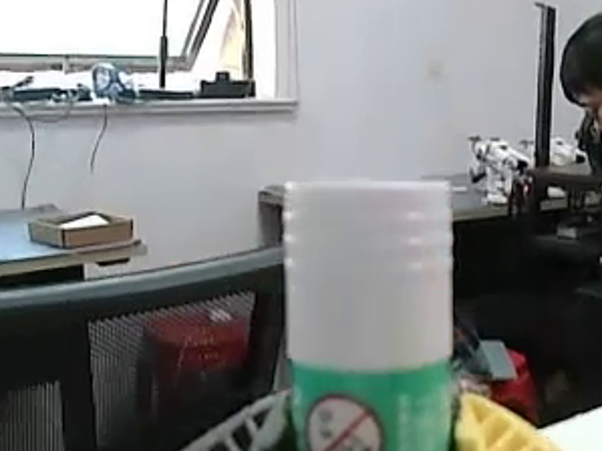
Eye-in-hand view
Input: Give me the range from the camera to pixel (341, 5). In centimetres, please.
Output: About 276 centimetres.
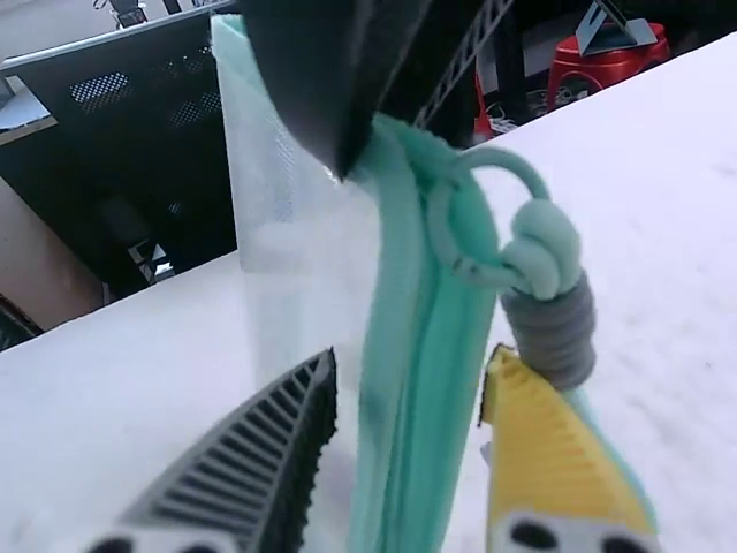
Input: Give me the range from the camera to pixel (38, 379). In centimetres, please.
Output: About 41 centimetres.
